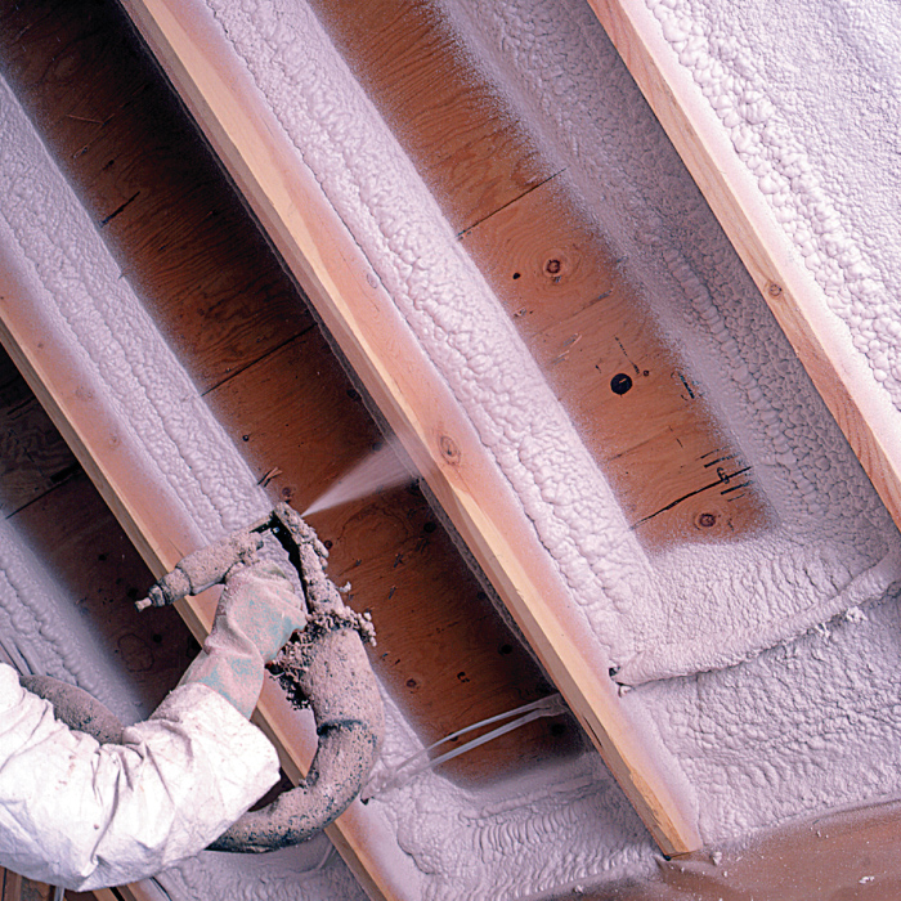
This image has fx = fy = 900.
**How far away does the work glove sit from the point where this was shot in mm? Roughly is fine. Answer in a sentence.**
Its depth is about 1163 mm.

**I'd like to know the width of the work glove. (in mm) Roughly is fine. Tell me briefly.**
Close to 92 mm.

